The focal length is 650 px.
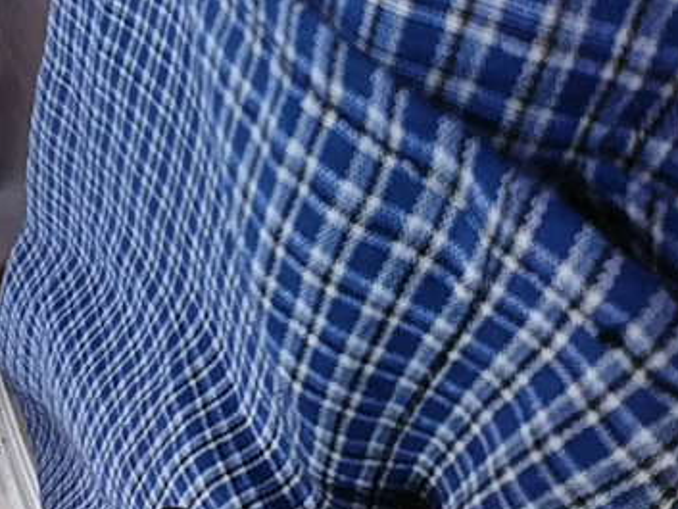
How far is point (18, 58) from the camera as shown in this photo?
0.873 ft

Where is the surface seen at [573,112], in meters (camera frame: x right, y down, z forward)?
(0.025, -0.015, 0.066)

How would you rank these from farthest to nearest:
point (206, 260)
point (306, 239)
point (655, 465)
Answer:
point (206, 260), point (306, 239), point (655, 465)

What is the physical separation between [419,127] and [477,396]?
32mm

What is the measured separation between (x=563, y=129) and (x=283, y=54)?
3.5 centimetres

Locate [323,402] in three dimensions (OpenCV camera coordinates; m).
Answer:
(-0.002, 0.020, 0.088)

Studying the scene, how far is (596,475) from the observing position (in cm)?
6.4

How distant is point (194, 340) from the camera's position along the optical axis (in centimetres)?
12.7

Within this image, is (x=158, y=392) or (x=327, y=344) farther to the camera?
(x=158, y=392)

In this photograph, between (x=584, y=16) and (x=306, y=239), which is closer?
(x=584, y=16)

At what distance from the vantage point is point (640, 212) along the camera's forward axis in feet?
0.21

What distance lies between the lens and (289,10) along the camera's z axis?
77 millimetres

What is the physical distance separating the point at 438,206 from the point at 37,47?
9.01 inches

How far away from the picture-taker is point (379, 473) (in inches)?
3.54

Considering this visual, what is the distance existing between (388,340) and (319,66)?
1.35 inches

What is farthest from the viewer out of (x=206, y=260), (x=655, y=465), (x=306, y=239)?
(x=206, y=260)

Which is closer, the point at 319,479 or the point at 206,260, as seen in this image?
the point at 319,479

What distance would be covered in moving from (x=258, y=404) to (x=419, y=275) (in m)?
0.05

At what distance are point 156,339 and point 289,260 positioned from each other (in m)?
0.07

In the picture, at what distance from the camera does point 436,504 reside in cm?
8.5

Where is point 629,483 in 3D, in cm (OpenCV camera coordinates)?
(3.1, 2.4, 6.2)

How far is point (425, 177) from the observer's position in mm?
70

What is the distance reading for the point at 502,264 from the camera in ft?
0.23
